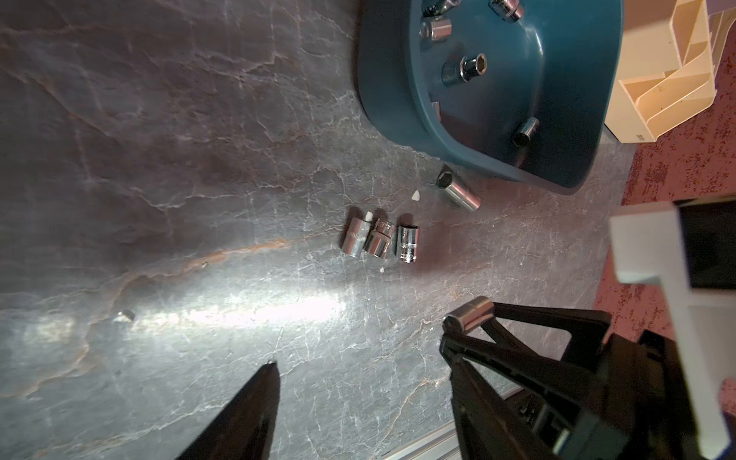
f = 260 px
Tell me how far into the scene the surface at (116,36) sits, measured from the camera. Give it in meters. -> 0.105 meters
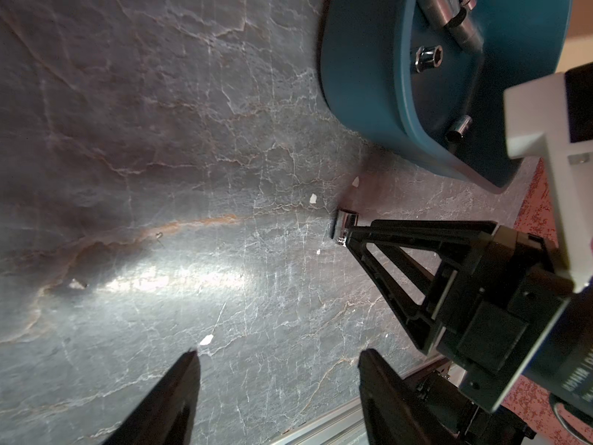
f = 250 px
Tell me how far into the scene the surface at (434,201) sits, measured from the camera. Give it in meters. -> 0.318 meters
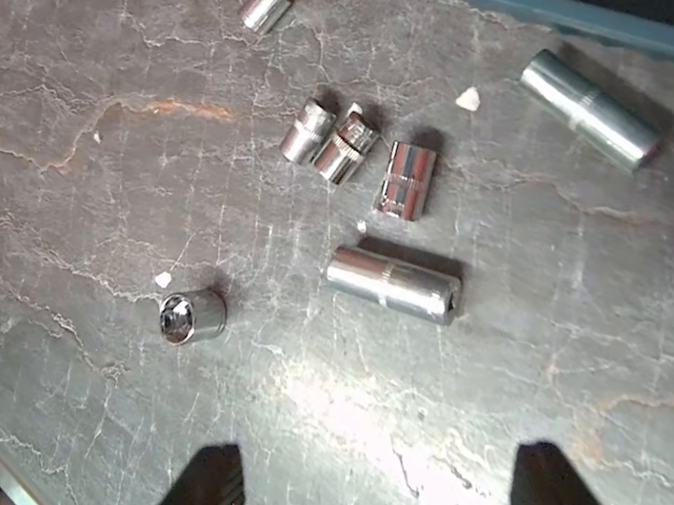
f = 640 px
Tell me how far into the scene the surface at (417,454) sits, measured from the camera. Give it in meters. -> 0.249 meters
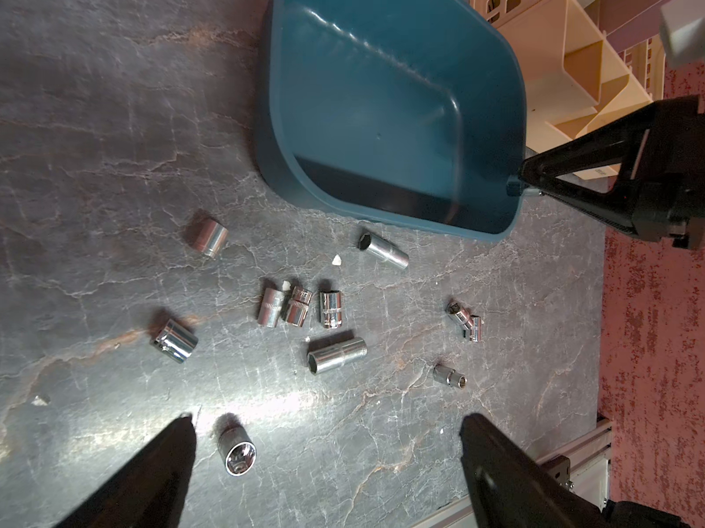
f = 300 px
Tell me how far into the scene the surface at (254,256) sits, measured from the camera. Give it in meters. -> 0.203 meters
